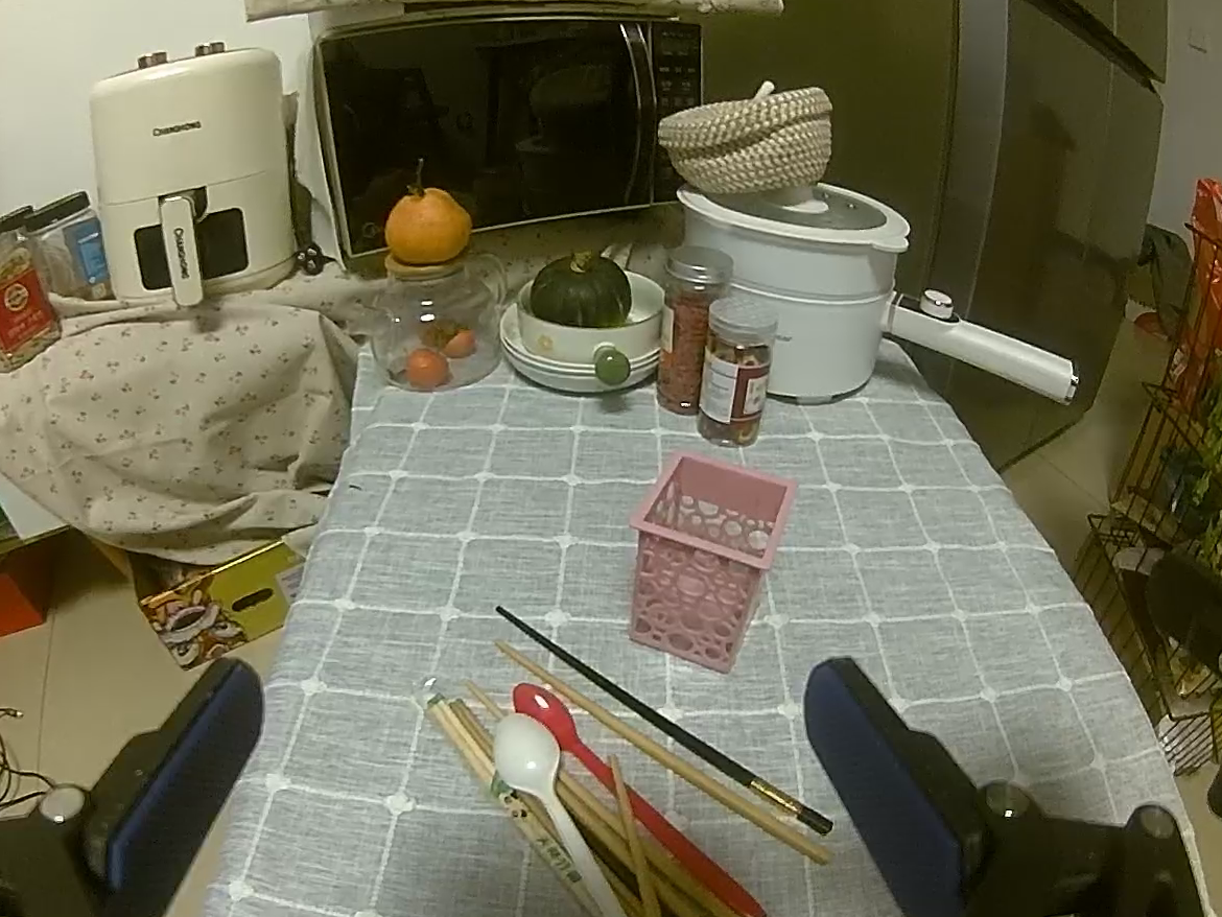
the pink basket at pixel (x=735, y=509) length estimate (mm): 115
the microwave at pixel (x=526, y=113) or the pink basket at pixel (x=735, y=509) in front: pink basket
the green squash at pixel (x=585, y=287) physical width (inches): 4
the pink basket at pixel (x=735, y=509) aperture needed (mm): 69
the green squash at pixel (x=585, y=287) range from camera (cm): 58
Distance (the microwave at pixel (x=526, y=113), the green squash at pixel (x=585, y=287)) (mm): 217
